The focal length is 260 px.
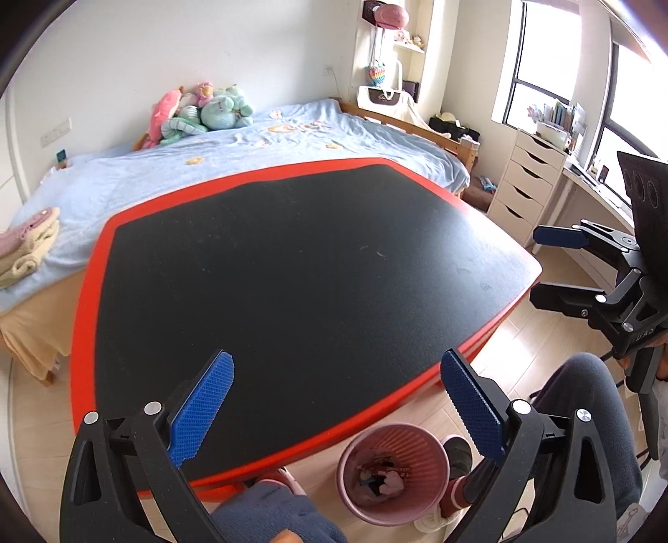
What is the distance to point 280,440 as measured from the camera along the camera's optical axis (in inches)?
6.73

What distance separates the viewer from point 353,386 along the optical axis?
0.21 meters

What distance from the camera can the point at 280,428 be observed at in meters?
0.18

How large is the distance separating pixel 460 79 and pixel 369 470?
8.698ft

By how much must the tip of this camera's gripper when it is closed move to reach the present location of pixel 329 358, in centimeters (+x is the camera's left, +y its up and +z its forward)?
(0.7, -3.4, 9.8)

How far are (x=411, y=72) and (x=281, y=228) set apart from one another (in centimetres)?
207.7

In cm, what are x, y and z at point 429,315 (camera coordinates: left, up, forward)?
(-10.4, -3.6, 27.3)

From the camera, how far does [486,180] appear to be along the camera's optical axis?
1.76 meters

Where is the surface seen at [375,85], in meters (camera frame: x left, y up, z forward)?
(-0.257, 1.318, 1.335)

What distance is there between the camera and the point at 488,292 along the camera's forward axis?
1.012 ft

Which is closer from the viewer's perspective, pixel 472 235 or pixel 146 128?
pixel 472 235

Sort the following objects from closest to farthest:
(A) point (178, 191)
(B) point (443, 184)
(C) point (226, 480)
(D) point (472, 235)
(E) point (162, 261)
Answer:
1. (C) point (226, 480)
2. (E) point (162, 261)
3. (D) point (472, 235)
4. (A) point (178, 191)
5. (B) point (443, 184)

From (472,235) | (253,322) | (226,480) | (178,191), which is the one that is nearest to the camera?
(226,480)

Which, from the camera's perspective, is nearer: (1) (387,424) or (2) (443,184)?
(1) (387,424)

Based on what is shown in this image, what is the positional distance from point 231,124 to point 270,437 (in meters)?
1.40

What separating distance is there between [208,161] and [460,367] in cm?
92.6

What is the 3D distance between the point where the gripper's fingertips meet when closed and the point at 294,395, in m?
0.10

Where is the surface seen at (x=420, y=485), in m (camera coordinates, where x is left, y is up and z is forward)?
(-0.179, -0.434, 0.405)

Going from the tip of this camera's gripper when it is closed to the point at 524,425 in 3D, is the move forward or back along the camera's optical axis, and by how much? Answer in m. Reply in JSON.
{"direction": "back", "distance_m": 0.076}

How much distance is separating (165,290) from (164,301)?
0.02 m

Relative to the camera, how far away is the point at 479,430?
71 mm

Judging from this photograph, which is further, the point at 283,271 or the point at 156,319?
the point at 283,271

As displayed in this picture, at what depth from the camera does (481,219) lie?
0.46m

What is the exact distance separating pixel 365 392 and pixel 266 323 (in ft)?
0.38

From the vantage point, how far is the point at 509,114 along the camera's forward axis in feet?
5.03

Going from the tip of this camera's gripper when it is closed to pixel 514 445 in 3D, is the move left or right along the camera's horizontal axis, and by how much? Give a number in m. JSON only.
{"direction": "right", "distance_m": 0.050}

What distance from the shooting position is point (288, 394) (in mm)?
200
